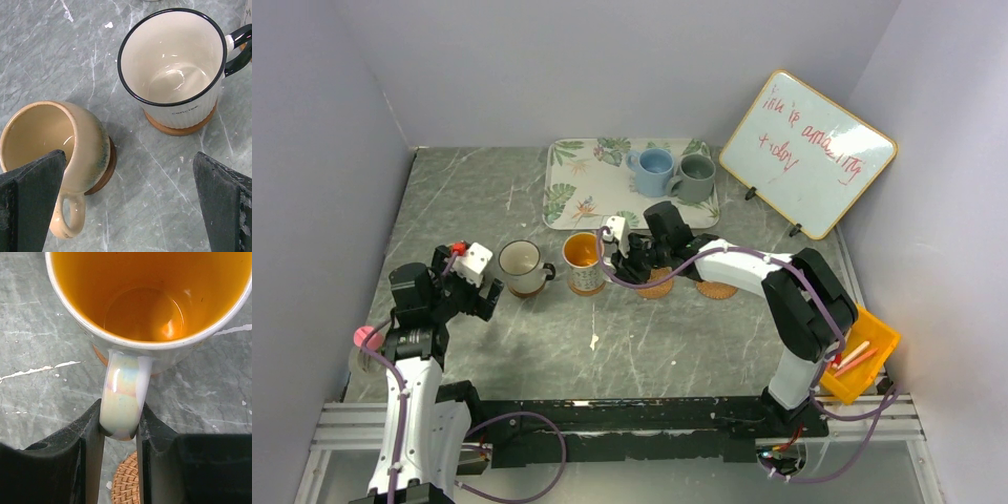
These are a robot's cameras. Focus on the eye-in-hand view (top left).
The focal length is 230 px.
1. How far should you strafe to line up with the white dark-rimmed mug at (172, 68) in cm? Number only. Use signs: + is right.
4.4
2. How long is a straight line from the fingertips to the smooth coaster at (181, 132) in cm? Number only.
12.4
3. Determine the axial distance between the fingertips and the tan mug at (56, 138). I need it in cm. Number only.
8.1
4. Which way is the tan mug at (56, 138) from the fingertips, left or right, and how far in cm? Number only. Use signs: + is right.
-9.2
